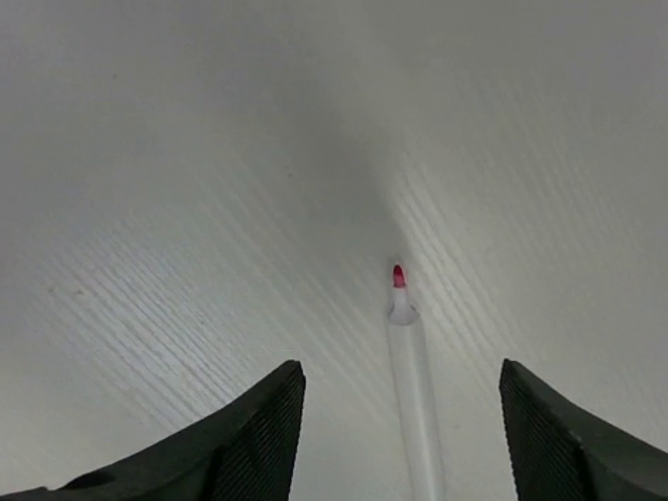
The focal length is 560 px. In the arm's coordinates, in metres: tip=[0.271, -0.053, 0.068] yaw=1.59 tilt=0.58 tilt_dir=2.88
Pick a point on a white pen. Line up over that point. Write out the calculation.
White pen: pixel (405, 329)
Spot straight below the gripper: (369, 300)
Offset right in the image: about 0.014 m
Offset up in the image: about -0.012 m
Image right, in the arm's axes = (cos(yaw), sin(yaw)) = (cos(1.59), sin(1.59)) = (-0.019, 1.000)
Image up, in the arm's axes = (-sin(yaw), cos(yaw)) = (-1.000, -0.019)
Move = offset right * image right + offset up * image up = 0.014 * (-0.019, 1.000) + (-0.012) * (-1.000, -0.019) = (0.012, 0.014) m
Target = tip + move = (0.271, -0.053) + (0.012, 0.014) = (0.283, -0.039) m
Distance to move = sqrt(0.012^2 + 0.014^2) = 0.018 m
Already lined up (within 0.02 m)? 0.018 < 0.02, so yes
